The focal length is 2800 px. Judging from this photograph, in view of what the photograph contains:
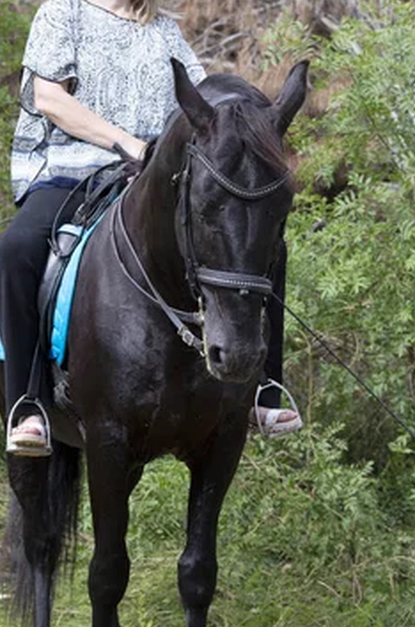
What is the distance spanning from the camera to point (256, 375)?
8061 millimetres

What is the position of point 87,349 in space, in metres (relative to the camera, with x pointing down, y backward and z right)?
(0.12, -9.08, -0.39)

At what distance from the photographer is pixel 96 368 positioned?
353 inches

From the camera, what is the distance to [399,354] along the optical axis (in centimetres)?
1191

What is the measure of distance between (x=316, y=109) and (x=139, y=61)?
7982 mm

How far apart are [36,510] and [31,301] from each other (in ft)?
6.16

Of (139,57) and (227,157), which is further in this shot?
(139,57)

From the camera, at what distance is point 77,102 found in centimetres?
992

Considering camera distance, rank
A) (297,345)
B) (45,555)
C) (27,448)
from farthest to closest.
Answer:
(297,345)
(45,555)
(27,448)

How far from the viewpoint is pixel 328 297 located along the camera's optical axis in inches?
480

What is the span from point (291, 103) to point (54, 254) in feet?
6.84

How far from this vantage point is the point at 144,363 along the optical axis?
8.72 meters

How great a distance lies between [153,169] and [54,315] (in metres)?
1.13

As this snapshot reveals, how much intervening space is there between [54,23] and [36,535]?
2471mm

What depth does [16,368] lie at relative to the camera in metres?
9.90

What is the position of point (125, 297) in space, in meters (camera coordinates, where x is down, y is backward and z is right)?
(-0.05, -8.89, -0.26)

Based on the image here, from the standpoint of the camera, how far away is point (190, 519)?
9270mm

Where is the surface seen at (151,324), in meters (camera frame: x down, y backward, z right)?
(0.03, -8.74, -0.17)

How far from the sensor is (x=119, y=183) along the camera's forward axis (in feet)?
32.9

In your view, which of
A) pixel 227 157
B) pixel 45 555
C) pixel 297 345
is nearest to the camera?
pixel 227 157

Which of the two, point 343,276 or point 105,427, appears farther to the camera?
point 343,276

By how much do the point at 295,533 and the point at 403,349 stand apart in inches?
38.3
